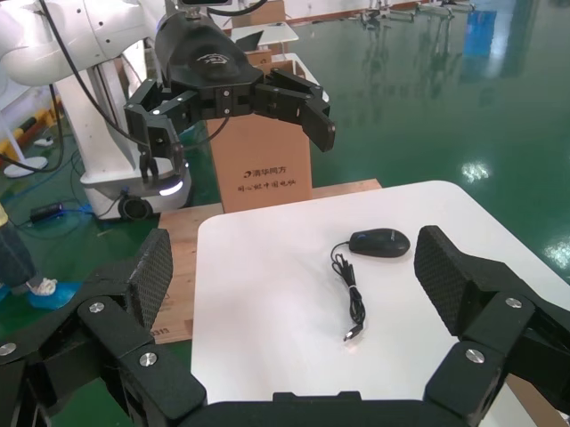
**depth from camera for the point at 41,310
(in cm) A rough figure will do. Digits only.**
176

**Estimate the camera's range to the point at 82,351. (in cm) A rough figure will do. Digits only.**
9

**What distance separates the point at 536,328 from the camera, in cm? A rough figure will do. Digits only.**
10

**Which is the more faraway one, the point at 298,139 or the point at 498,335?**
point at 298,139

